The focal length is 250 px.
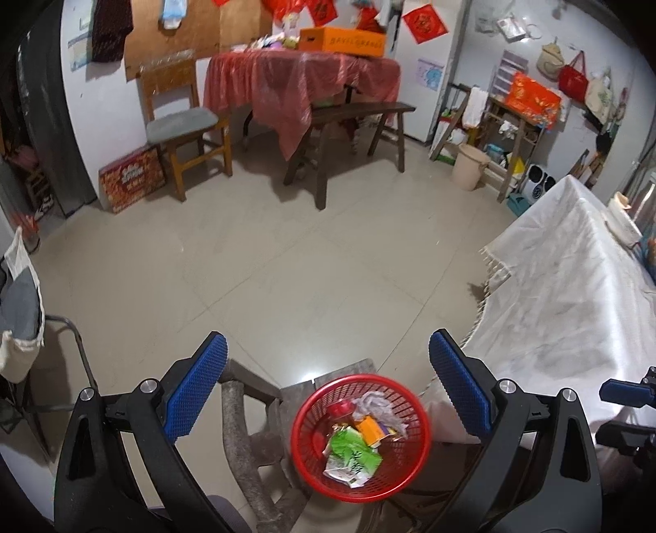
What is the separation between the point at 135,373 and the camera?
64.6 centimetres

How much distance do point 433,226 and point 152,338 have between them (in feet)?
4.792

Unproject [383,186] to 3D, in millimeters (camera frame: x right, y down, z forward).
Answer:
(347, -482, 1527)

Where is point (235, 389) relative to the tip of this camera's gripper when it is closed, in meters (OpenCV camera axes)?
(-0.117, 0.124, 0.142)

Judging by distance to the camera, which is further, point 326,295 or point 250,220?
point 250,220

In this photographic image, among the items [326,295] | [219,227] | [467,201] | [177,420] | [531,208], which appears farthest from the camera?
[467,201]

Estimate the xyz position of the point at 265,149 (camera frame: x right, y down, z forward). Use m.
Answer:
(-0.474, -0.852, 1.717)

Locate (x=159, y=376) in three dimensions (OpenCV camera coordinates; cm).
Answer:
(-58.8, 39.5, 66.4)

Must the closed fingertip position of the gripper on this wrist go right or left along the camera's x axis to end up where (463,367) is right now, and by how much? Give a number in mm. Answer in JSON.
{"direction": "right", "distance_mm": 51}

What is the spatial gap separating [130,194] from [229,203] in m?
0.708

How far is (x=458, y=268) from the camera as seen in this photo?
1138 millimetres

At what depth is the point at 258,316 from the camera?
877 mm

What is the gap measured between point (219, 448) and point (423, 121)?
8.654 ft

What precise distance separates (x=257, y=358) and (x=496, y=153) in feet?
7.417

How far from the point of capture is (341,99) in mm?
1256

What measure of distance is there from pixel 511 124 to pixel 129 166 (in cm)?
262.6

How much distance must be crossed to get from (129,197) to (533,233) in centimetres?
202.6

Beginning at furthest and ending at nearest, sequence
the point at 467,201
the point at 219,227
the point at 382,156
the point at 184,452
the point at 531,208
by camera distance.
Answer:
the point at 382,156 → the point at 467,201 → the point at 219,227 → the point at 531,208 → the point at 184,452

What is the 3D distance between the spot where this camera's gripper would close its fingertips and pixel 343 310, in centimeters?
81.7

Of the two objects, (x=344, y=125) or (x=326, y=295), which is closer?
(x=326, y=295)

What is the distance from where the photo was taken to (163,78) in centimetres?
93.6

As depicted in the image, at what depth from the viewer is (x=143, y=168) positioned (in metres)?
1.157

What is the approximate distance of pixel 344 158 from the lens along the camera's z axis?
67.74 inches

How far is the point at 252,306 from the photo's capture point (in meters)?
0.900

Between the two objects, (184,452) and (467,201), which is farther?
(467,201)

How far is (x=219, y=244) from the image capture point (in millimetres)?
1080

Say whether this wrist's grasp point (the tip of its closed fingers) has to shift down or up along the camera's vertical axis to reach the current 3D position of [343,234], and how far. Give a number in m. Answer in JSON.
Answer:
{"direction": "up", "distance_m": 0.169}
